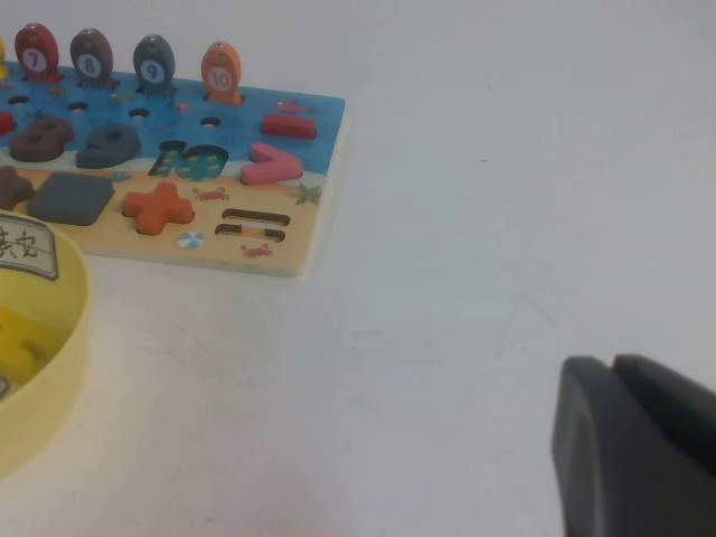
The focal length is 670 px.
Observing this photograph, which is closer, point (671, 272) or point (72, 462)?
point (72, 462)

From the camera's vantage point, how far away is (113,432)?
256mm

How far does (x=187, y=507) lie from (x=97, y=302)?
113 mm

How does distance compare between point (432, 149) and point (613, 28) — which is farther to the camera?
point (613, 28)

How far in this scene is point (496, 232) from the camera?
354mm

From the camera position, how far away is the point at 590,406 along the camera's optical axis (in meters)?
0.10

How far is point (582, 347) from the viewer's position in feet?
0.97

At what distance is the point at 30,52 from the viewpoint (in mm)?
410

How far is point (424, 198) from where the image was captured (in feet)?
1.23

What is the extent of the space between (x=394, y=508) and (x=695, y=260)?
209 mm

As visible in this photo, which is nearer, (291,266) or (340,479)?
(340,479)

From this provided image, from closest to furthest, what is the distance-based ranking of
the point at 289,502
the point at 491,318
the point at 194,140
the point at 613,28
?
the point at 289,502 → the point at 491,318 → the point at 194,140 → the point at 613,28

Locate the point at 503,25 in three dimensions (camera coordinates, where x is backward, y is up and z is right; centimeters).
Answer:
(-55.8, 20.6, 12.7)

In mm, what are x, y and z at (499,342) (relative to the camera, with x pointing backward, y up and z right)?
(-295, -29, 66)

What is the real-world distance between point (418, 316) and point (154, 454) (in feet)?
0.41

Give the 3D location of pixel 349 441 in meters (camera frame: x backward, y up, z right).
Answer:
(-0.255, -0.062, 0.000)

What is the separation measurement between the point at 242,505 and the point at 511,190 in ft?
0.77

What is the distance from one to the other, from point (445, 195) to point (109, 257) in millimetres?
180

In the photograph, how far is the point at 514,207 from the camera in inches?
14.57

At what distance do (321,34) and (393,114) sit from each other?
130 mm

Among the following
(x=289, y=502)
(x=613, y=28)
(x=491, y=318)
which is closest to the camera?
(x=289, y=502)

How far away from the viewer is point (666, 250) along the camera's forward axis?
1.137 feet

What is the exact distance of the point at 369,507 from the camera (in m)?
0.24
